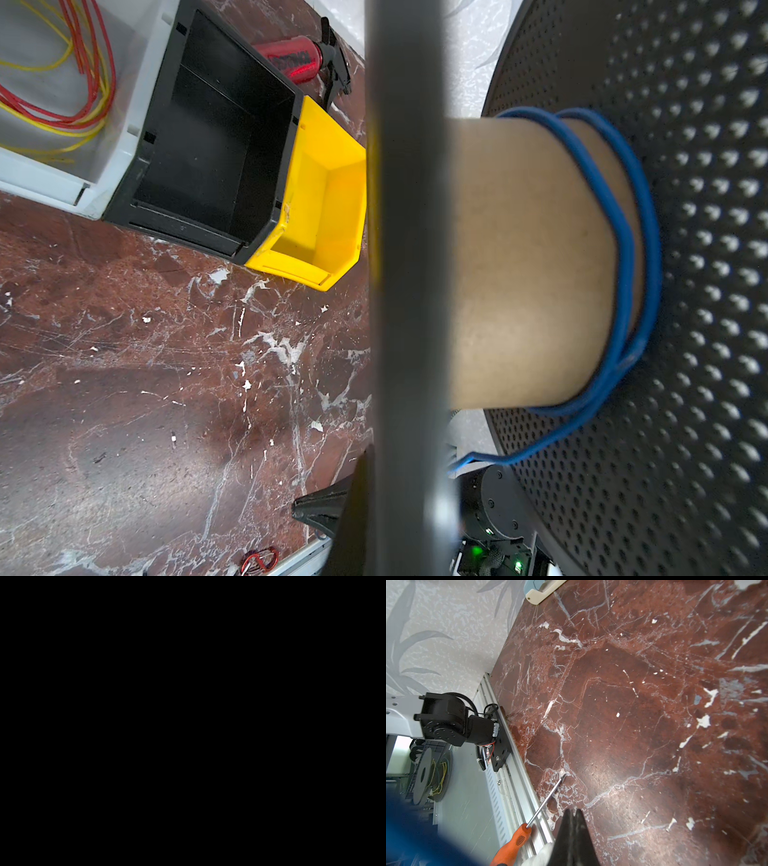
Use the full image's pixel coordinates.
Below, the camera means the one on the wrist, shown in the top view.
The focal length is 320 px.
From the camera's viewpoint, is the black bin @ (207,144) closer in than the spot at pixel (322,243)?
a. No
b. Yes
b. Yes
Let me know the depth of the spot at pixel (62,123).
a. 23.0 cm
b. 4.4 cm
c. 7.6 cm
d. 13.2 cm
a. 23.0 cm
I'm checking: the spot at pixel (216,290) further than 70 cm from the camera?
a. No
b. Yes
a. No
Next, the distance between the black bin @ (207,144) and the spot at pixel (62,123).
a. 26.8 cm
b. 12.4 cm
b. 12.4 cm
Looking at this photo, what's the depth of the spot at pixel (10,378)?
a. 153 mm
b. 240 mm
b. 240 mm
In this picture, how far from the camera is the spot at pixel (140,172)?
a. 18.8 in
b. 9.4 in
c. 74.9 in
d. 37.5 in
b. 9.4 in
